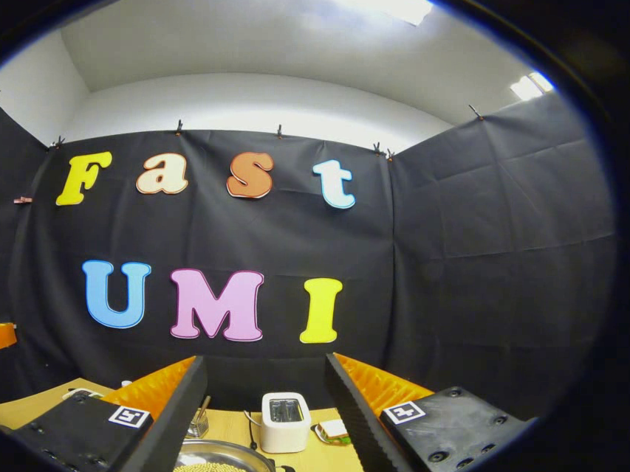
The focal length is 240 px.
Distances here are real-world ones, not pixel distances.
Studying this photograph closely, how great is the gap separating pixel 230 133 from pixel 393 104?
1823 millimetres

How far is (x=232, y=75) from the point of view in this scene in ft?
4.85

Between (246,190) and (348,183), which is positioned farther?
(348,183)

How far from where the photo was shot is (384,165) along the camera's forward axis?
4.265ft

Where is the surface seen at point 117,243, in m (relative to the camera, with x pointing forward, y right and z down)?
(0.734, -0.806, 0.022)

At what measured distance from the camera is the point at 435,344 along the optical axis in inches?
30.91

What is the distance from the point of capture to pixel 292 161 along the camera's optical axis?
113.2 cm

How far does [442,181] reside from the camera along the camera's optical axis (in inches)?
37.76

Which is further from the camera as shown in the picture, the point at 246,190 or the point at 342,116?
the point at 342,116

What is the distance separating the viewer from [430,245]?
95.9cm

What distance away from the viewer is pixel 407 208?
111.7cm

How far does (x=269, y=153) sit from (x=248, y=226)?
0.45m

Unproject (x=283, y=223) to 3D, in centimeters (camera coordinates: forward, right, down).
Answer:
(100.9, -13.1, -6.3)

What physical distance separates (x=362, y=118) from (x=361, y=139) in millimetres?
384

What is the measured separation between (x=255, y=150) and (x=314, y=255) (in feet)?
2.17

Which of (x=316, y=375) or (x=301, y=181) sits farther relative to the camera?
(x=301, y=181)

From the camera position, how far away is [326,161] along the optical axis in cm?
119.2
